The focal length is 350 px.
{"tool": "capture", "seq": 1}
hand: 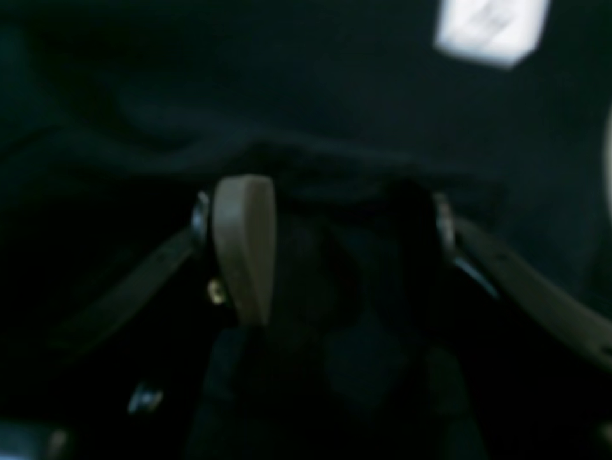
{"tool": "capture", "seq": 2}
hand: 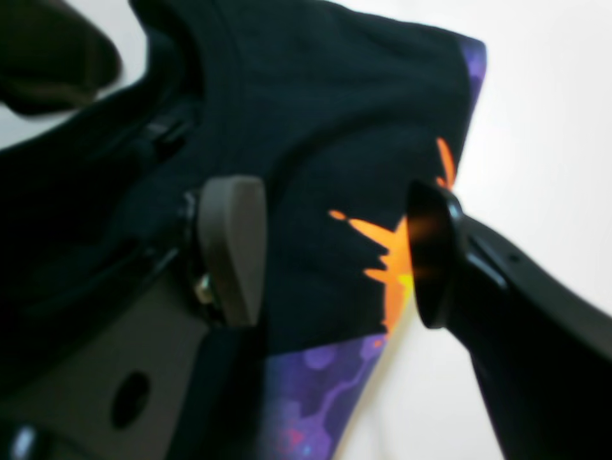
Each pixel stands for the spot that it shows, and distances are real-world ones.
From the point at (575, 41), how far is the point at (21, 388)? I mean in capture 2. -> Roughly 0.36 m.
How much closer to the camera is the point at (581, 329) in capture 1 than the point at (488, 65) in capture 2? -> 0.19 m.
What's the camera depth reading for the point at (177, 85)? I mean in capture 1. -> Roughly 0.12 m.
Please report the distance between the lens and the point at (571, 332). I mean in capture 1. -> Roughly 0.05 m.
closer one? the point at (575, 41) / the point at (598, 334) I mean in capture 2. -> The point at (598, 334).
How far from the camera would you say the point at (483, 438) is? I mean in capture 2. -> Roughly 0.17 m.
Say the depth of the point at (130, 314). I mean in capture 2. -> Roughly 0.07 m.
